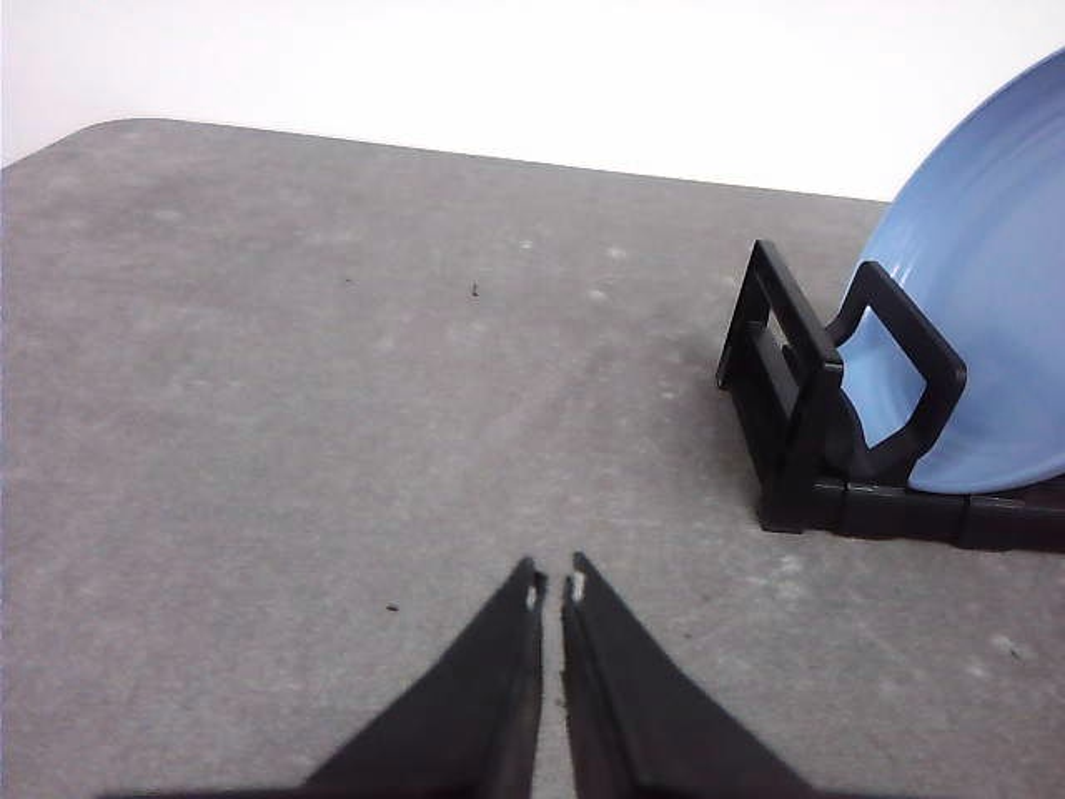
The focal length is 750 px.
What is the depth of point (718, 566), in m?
0.290
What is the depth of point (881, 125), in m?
0.681
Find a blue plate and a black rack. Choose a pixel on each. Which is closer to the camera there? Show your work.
Blue plate: at (970, 237), depth ≈ 36.6 cm
Black rack: at (826, 481), depth ≈ 30.8 cm
Compare the depths: 30.8 < 36.6
Closer to the camera: black rack
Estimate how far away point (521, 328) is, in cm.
43.2
